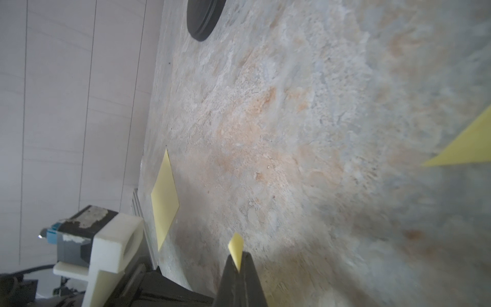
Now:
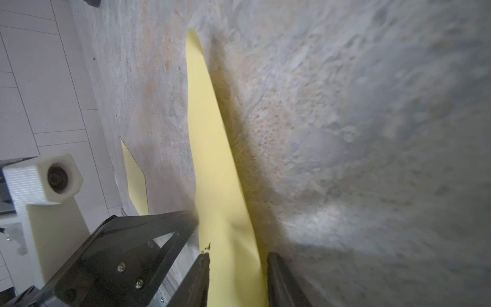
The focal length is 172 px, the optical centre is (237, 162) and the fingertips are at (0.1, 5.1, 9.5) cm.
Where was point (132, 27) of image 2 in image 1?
[231, 102]
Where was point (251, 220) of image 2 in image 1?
out of view
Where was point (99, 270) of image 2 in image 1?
out of view
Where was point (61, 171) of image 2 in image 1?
[131, 239]
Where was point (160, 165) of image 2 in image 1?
[204, 224]
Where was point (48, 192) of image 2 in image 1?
[120, 264]
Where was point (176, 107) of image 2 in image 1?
[252, 214]
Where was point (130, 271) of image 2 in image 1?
out of view
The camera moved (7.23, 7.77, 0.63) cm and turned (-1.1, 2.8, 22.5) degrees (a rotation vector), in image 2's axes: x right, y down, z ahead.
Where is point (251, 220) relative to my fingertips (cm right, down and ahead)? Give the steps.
Same point in image 1: out of view, so can't triangulate
Depth ≈ 10.5 cm
Right of the camera ≈ 0.8 cm
Down from the camera ≈ 3.3 cm
Offset = (right, down, depth) - fingertips = (0.8, 3.3, 10.5) - (0.1, 5.1, 9.5) = (0.7, -1.8, 1.0) cm
Between the fingers? no
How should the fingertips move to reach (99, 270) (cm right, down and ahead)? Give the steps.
Same point in image 1: out of view, so can't triangulate
Depth ≈ 13.4 cm
Right of the camera ≈ -10.8 cm
Down from the camera ≈ 7.8 cm
Offset = (right, down, depth) - fingertips = (-10.8, 7.8, 13.4) - (0.1, 5.1, 9.5) = (-10.9, 2.7, 3.9) cm
Between the fingers? no
